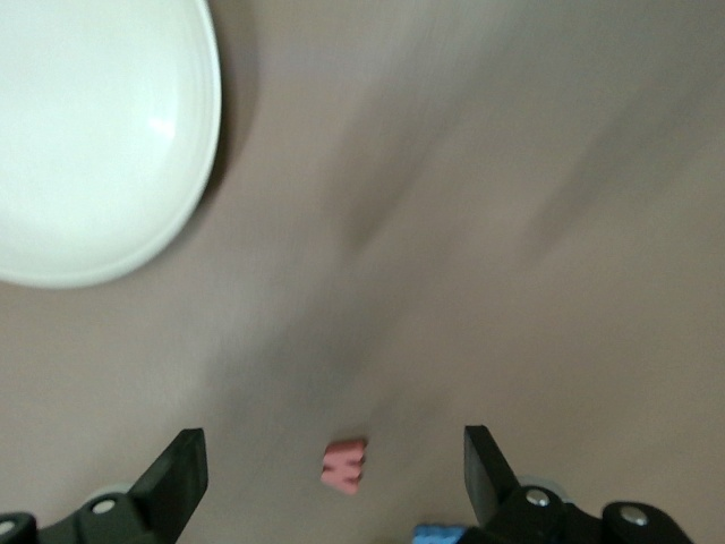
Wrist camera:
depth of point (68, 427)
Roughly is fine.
11 inches
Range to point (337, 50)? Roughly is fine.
8 inches
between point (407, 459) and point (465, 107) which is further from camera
point (407, 459)
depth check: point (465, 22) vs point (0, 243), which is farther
point (0, 243)
